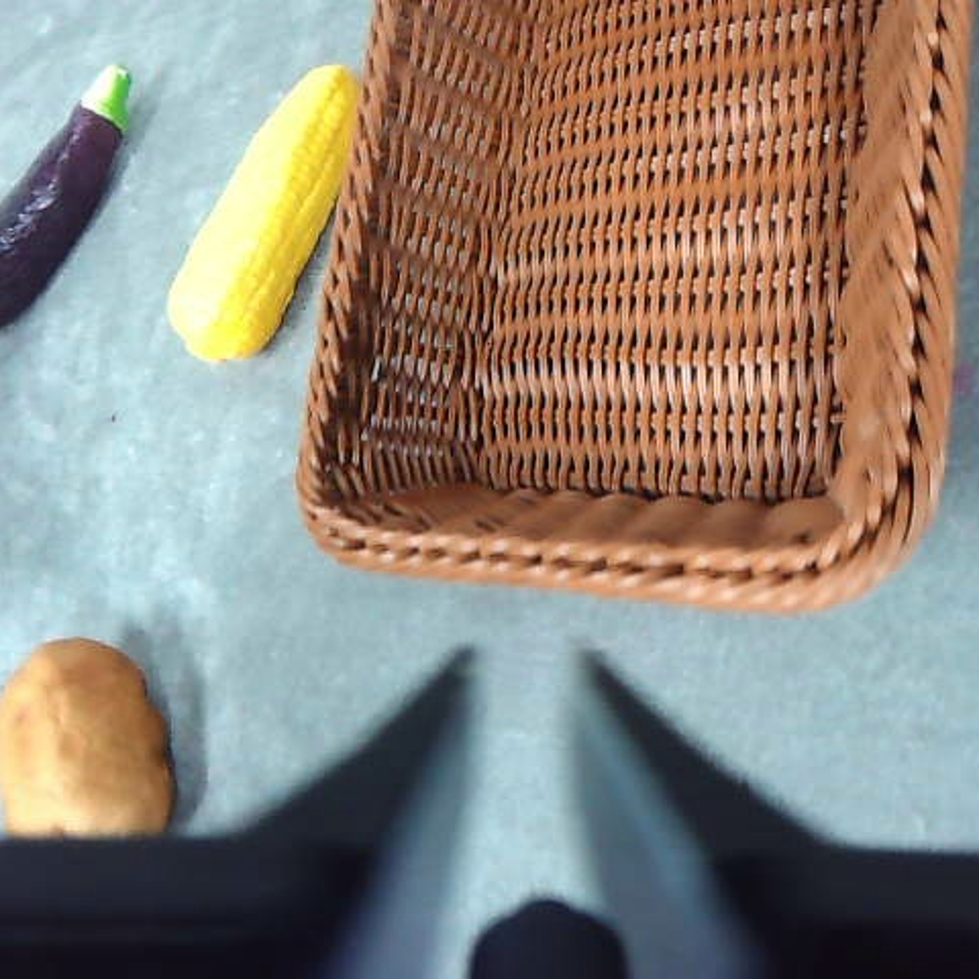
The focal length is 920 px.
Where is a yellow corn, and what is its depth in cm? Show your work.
Pixel: (231, 290)
Endpoints: (199, 356), (343, 68)
Apparent size = sqrt((343 - 199)^2 + (356 - 68)^2) = 322 px
Physical size: about 13.7 cm
Distance = focal length * physical size / apparent size = 920 * 13.7 / 322 = 39.1 cm
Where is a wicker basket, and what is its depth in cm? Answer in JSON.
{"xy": [639, 311], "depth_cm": 30.7}
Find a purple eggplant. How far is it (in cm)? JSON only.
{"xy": [15, 253], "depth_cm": 47.2}
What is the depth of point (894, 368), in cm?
21.9
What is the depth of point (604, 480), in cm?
30.2
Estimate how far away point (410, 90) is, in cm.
32.0
